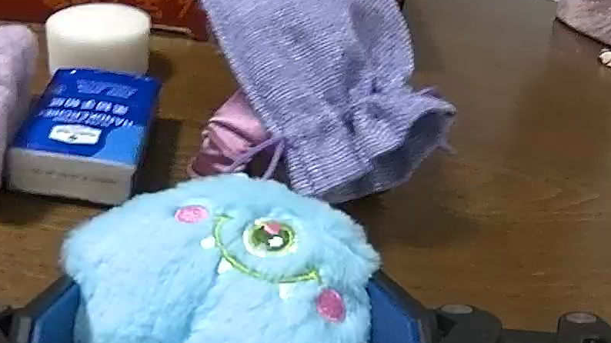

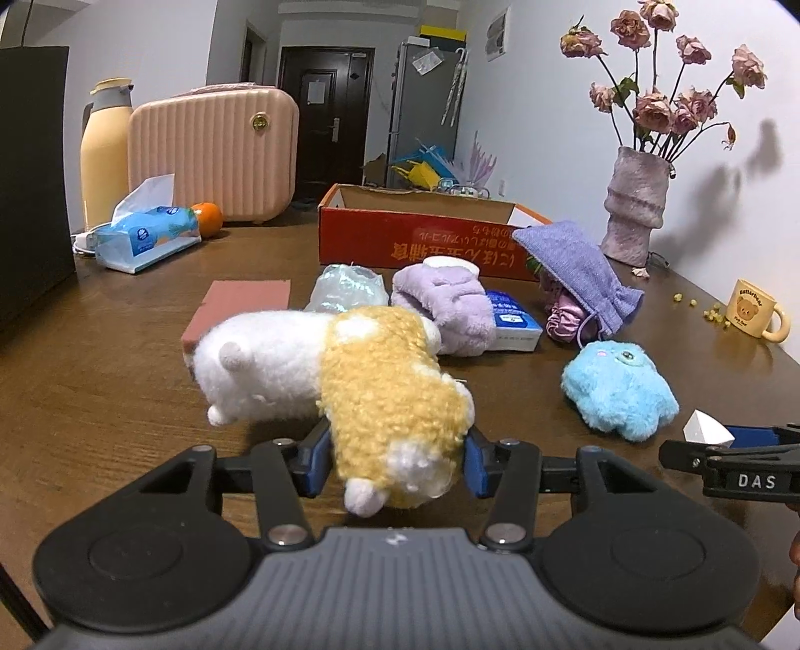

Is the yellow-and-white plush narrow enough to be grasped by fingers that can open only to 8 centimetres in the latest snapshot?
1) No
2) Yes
2) Yes
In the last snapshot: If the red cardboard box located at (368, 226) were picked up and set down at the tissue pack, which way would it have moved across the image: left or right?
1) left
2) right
1) left
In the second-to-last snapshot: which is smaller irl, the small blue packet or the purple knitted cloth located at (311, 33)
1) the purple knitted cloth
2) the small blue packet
2) the small blue packet
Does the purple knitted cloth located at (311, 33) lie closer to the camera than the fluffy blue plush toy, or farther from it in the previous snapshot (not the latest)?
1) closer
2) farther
2) farther
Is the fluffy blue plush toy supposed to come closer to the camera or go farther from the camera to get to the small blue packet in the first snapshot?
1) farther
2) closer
1) farther
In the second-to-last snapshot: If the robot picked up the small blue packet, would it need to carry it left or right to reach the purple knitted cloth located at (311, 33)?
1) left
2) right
2) right
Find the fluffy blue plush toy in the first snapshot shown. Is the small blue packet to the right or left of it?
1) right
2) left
2) left
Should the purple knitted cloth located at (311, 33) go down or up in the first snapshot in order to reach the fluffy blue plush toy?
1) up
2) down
2) down
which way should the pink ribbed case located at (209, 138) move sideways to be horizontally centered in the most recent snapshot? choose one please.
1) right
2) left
1) right
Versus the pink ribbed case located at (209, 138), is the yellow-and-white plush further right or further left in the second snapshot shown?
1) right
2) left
1) right
